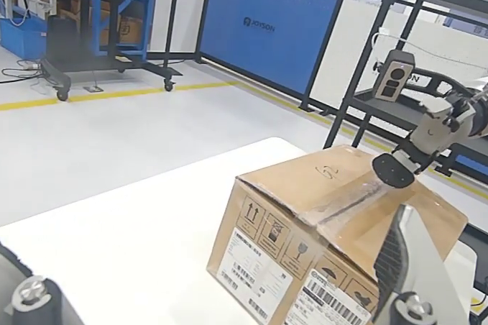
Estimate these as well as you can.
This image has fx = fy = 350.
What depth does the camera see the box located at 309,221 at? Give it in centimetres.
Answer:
roughly 37.5 cm
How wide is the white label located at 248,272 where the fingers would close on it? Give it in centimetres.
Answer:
roughly 9.8 cm
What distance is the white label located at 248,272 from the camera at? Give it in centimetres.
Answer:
roughly 45.1 cm
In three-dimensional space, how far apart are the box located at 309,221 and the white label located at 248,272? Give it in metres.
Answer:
roughly 0.122 m
